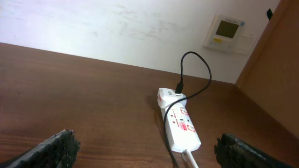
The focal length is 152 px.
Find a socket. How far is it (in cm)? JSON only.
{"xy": [179, 123], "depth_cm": 34.3}
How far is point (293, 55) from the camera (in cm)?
50.8
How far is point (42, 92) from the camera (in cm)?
35.9
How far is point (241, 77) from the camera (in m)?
0.71
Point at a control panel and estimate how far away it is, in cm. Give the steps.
Position in the image: (226, 32)
Endpoints: (219, 49), (229, 18)
Span in pixels = sqrt((229 - 219)^2 + (49 - 18)^2) = 33 px
Physical span ≈ 12.2 cm
Depth = focal length * physical span / span in pixels = 152 * 12.2 / 33 = 56.2 cm
